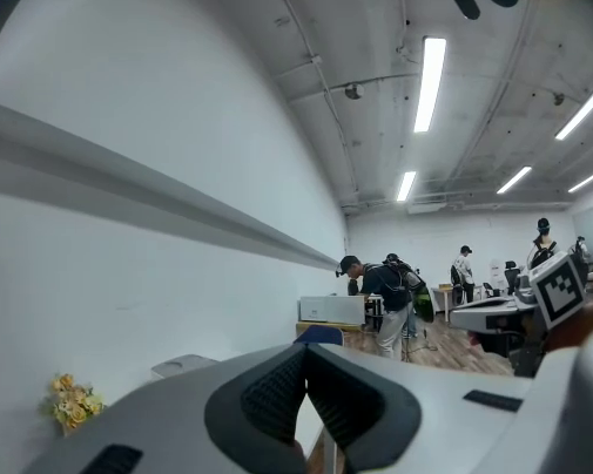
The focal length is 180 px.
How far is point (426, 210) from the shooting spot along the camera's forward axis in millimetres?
4146

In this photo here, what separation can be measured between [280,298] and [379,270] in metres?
0.922

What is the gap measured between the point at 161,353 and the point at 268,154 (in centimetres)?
127.6

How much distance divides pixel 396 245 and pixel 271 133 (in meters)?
4.391

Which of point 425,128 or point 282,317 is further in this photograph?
point 425,128

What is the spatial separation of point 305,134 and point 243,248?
1.969m

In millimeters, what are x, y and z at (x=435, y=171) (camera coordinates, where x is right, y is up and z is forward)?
(3075, 1541, 3320)

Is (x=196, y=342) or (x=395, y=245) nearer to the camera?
(x=196, y=342)

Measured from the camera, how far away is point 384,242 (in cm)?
457.8

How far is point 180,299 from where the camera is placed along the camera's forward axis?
2.048 ft

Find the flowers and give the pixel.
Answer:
[73,400]

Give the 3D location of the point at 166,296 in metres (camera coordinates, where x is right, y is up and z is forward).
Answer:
(-0.508, -0.218, 0.572)

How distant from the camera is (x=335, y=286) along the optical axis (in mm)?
3368

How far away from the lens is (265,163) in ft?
3.790

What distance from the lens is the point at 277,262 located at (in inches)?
56.44

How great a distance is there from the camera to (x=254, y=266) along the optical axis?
113.5cm

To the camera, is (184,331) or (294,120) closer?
(184,331)

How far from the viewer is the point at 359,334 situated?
119.69 inches
